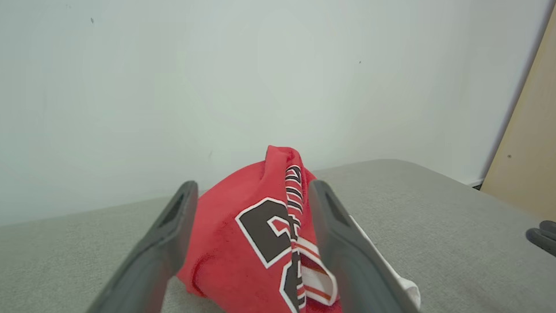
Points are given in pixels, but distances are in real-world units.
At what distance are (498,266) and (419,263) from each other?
0.11 meters

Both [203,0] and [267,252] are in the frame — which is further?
[203,0]

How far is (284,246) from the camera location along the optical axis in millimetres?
190

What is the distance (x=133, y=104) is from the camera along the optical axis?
1.472ft

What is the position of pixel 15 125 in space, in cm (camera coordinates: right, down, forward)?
(-38.9, -4.7, 36.7)

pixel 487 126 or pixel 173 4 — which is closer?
pixel 173 4

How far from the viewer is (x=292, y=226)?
21.2 centimetres

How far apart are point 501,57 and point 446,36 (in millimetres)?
327

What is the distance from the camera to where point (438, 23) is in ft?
2.47

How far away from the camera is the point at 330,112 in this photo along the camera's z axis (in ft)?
2.25

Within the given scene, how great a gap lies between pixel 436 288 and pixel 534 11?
109.0 cm

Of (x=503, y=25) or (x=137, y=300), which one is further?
(x=503, y=25)

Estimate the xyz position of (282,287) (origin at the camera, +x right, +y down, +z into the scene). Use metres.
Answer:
(0.002, 0.084, 0.179)

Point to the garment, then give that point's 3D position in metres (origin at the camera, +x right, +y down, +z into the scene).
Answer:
[249, 245], at (-0.020, 0.061, 0.190)

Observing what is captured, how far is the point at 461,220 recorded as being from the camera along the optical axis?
0.44 meters

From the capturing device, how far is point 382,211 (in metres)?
0.42

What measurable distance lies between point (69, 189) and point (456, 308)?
1.806 ft

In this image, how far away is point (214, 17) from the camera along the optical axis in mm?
478
